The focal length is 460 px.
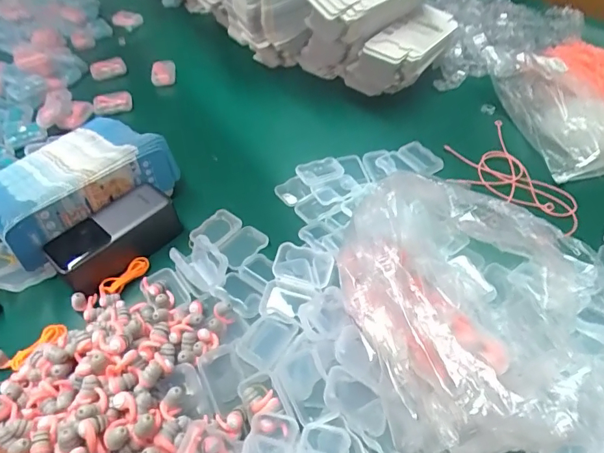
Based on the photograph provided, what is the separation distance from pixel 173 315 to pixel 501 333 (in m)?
0.288

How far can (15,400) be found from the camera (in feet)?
1.232

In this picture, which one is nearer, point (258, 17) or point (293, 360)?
point (293, 360)

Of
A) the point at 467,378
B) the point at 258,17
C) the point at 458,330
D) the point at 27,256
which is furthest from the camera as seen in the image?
the point at 258,17

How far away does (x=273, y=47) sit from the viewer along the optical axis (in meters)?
0.675

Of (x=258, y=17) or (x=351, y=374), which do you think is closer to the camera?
(x=351, y=374)

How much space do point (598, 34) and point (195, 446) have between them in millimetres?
864

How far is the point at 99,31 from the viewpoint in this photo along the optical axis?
3.000 ft

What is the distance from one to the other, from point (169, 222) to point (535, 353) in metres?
0.378

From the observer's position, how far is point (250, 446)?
336mm

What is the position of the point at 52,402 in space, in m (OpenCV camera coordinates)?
(-0.199, 0.140, 0.364)

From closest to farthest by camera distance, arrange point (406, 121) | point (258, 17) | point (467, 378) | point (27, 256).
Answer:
point (467, 378), point (27, 256), point (258, 17), point (406, 121)

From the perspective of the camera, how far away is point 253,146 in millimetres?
932

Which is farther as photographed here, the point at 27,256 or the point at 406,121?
the point at 406,121

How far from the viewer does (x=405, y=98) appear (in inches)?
27.58

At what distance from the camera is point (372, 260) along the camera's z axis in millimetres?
347

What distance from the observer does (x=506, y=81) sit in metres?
0.618

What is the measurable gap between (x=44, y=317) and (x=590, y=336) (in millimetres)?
521

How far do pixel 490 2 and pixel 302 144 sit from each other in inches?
16.52

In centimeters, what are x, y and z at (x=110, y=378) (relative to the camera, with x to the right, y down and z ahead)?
(-14.5, 11.6, 34.6)

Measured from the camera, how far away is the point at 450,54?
0.705 metres

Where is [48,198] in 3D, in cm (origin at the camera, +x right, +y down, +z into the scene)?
(-26.3, -2.9, 47.3)

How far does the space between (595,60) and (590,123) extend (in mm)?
166
